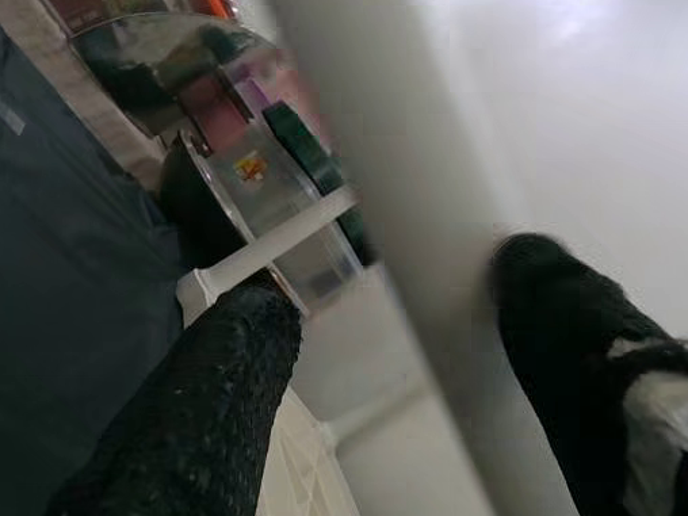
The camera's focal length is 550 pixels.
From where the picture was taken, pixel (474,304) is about 3.8 inches away.
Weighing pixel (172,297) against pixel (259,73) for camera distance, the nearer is pixel (172,297).
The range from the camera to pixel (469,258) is 3.7 inches.
